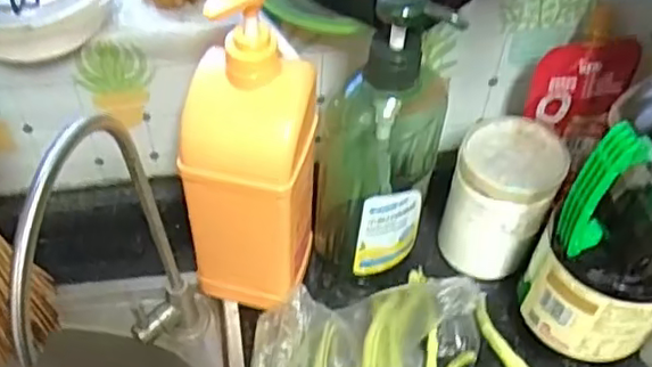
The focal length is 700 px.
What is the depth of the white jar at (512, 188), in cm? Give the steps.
Edge pixels: (535, 121), (459, 273)
True size ≈ 14.7 cm
Apparent size = sqrt((535 - 459)^2 + (273 - 121)^2) = 170 px
Distance from the camera = focal length * true size / apparent size = 700 * 14.7 / 170 = 60.5 cm
